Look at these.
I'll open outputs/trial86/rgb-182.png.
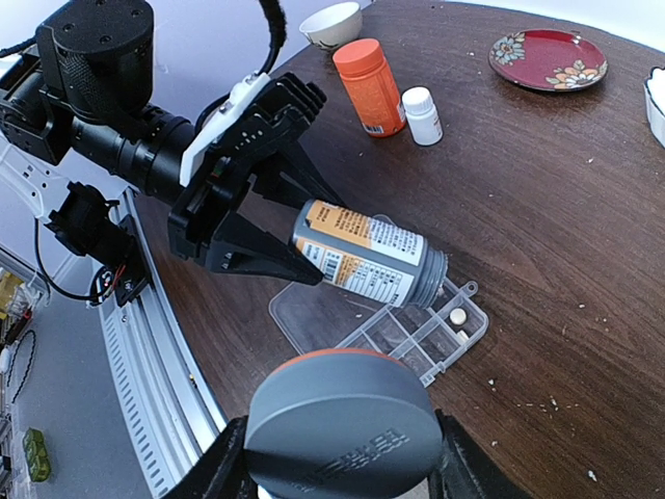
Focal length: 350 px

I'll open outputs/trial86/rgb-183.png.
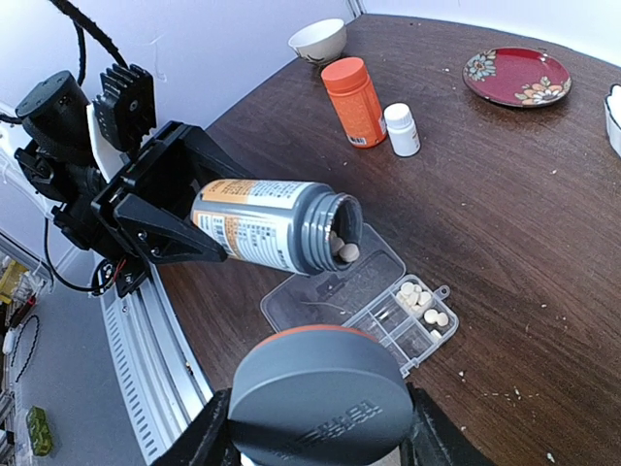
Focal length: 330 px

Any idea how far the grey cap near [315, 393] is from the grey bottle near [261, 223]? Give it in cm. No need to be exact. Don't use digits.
eleven centimetres

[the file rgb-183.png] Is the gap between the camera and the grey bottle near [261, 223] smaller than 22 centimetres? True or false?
true

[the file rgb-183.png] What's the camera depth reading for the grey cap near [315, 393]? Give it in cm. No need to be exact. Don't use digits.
seven centimetres

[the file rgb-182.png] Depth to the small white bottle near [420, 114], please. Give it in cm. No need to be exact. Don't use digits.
thirty-three centimetres

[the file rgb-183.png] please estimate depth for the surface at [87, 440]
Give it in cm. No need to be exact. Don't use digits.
thirty-one centimetres

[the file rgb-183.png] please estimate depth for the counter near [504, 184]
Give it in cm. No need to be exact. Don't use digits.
thirty centimetres

